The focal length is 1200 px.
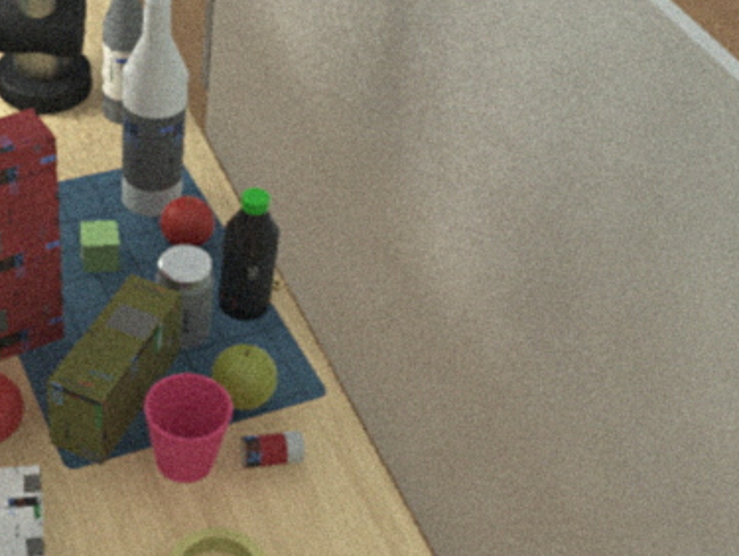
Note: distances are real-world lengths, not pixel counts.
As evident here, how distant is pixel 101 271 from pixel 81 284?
0.033m

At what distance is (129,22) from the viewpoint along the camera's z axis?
4.960 feet

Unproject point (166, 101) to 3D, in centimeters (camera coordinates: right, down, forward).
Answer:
(-23.4, -20.4, 137.0)

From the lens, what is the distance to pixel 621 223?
1.319 m

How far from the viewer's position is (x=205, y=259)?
50.46 inches

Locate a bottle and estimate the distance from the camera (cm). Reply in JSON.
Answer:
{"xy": [249, 259], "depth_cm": 131.0}

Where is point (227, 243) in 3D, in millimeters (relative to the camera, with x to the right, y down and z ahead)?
(-156, -38, 1312)

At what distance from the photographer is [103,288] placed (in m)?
1.378

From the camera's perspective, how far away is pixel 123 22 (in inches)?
59.45

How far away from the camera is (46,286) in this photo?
124.3cm

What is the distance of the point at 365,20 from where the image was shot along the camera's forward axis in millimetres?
1787

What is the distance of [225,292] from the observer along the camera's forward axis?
1.357 metres
